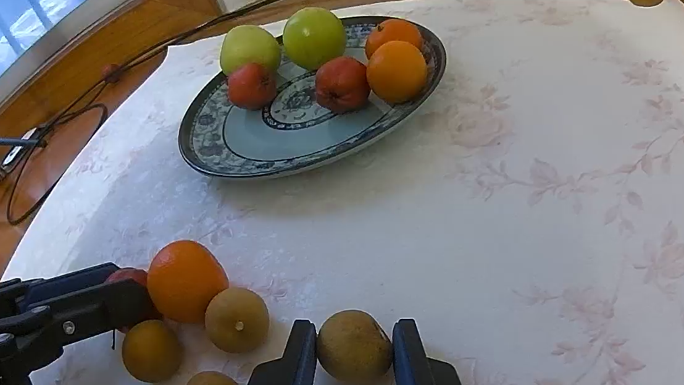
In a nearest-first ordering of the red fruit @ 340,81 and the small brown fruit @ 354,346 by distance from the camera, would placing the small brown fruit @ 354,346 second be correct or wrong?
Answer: wrong
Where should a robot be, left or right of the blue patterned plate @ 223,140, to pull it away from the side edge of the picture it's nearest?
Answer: right
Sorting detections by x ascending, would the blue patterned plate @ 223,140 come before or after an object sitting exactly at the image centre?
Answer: before
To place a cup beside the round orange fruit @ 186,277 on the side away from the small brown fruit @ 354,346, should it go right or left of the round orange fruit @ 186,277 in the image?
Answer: left
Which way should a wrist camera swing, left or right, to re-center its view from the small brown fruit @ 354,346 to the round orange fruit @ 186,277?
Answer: left
